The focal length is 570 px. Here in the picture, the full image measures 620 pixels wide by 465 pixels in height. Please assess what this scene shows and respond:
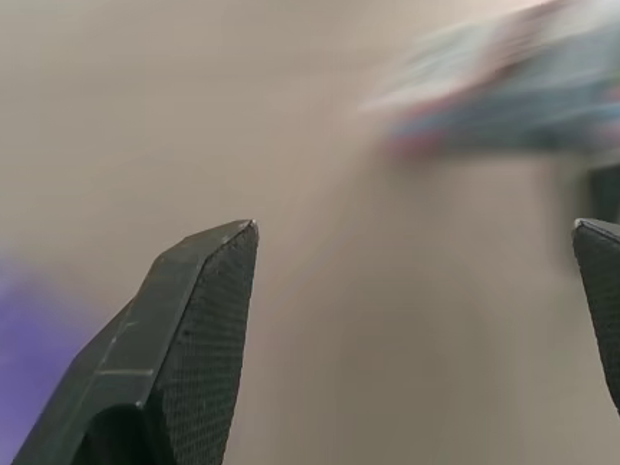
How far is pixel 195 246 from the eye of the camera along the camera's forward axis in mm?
85

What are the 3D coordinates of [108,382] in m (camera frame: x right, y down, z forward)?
(-0.021, 0.016, 0.063)

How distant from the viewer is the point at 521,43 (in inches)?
9.27

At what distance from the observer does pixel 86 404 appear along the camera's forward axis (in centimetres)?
6.1

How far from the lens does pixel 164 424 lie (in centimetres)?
6.3

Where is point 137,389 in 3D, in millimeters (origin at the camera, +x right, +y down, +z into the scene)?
(-18, 16, 61)

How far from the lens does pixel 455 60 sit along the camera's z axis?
0.888ft

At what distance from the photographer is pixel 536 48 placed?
0.737 feet

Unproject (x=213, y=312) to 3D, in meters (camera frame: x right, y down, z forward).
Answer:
(-0.013, 0.011, 0.079)

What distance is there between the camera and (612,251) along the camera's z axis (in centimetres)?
8.6

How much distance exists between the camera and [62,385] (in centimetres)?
6.4

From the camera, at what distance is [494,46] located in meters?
0.25
